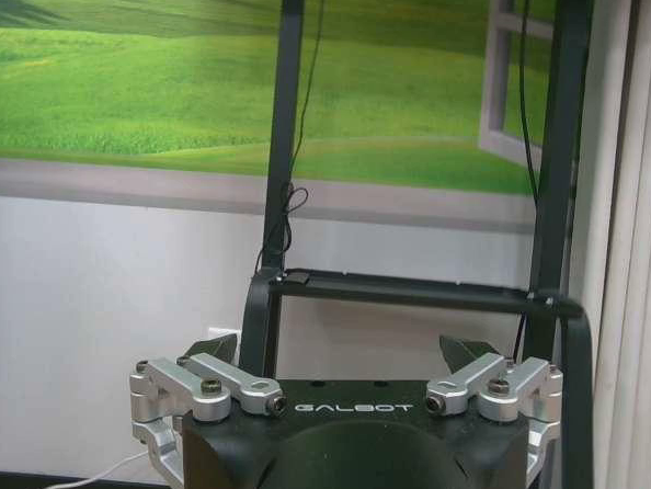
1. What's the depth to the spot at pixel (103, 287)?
Around 37.3 inches
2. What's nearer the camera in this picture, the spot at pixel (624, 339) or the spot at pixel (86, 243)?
The spot at pixel (624, 339)
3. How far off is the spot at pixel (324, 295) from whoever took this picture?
Around 25.7 inches
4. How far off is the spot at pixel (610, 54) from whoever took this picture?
Around 32.2 inches
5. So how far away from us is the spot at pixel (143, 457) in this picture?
Around 37.8 inches
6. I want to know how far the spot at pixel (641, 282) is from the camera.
Around 31.6 inches
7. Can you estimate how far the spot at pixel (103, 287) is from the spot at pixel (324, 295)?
Around 22.8 inches
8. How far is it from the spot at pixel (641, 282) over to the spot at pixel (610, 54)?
Around 17.1 inches
